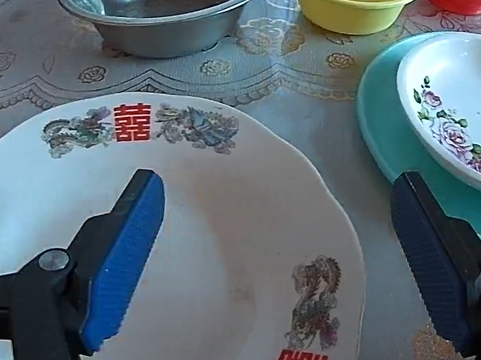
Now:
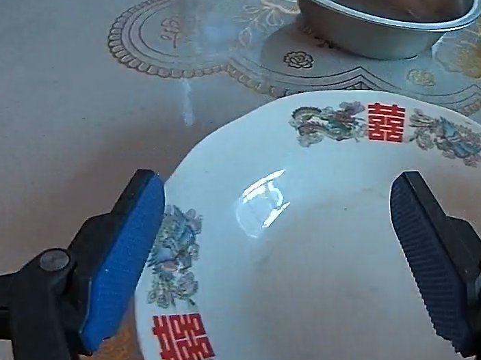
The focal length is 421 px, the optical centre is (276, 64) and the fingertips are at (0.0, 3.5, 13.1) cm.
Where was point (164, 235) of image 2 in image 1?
out of view
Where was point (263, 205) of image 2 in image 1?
[19, 216]
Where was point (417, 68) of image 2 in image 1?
[212, 59]
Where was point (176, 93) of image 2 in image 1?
out of view
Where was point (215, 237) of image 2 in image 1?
out of view
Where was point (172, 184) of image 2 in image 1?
out of view
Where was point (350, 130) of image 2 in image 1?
[98, 136]
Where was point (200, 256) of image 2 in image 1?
out of view
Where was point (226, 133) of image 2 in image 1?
out of view
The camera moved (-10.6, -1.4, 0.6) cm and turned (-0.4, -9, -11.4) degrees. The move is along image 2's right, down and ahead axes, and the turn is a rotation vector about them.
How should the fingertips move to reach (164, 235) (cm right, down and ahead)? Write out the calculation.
Match in image 1: out of view, so can't triangulate
Estimated depth ≈ 15.4 cm
Right of the camera ≈ -4.5 cm
Down from the camera ≈ 6.8 cm
From the fingertips = (right, down, depth) - fingertips = (-4.5, 6.8, 15.4) - (0.0, 3.5, 13.1) = (-4.5, 3.3, 2.3) cm
If I closed now, would that point be between the fingertips? no
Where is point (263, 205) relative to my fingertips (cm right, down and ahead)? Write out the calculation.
Match in image 1: (19, 216)
Lens distortion: too large to triangulate
Estimated depth ≈ 19.0 cm
Right of the camera ≈ -0.6 cm
Down from the camera ≈ 6.6 cm
From the fingertips = (right, down, depth) - fingertips = (-0.6, 6.6, 19.0) - (0.0, 3.5, 13.1) = (-0.6, 3.1, 5.9) cm
If I closed now, would that point be between the fingertips? no
